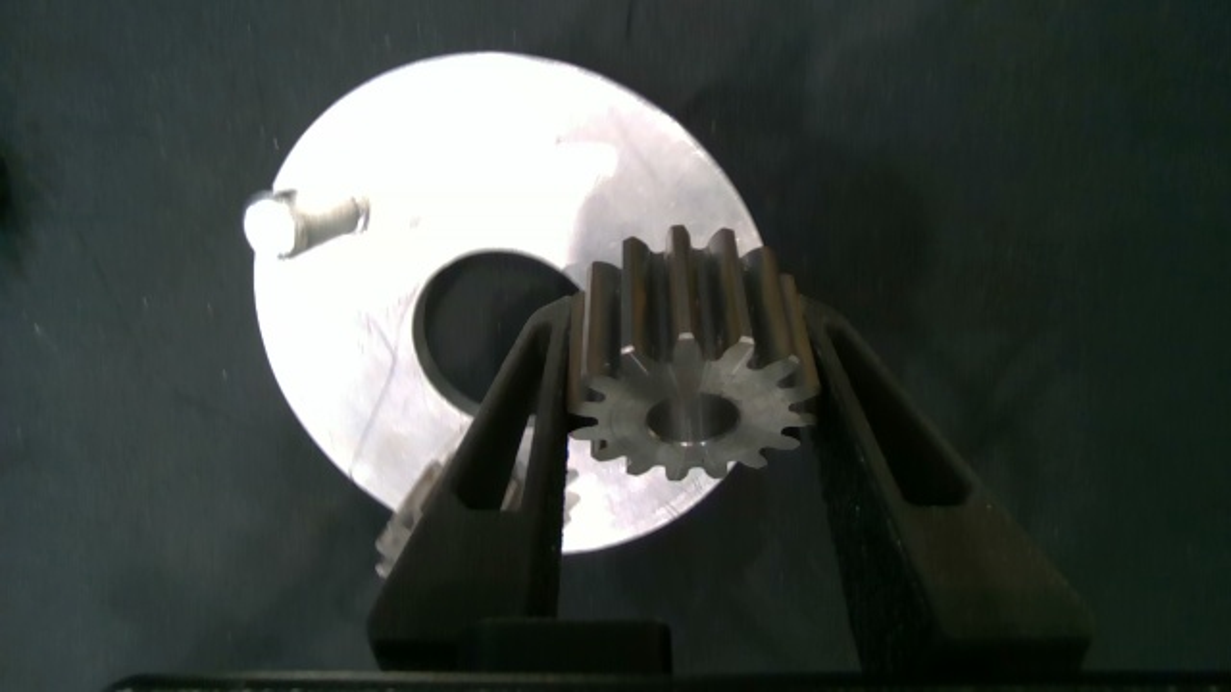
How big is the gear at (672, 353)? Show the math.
Real size: about 3.7 cm
Opposite edges: (572, 353), (810, 353)
Size in pixels = 810 - 572 = 238 px
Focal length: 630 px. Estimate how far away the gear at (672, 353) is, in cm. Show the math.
Depth = focal length * real size / size in pixels = 630 * 3.7 / 238 = 9.8 cm
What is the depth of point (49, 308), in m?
0.181
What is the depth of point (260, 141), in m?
0.156
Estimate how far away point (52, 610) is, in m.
0.233
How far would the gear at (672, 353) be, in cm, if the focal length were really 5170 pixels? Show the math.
Depth = focal length * real size / size in pixels = 5170 * 3.7 / 238 = 80.4 cm
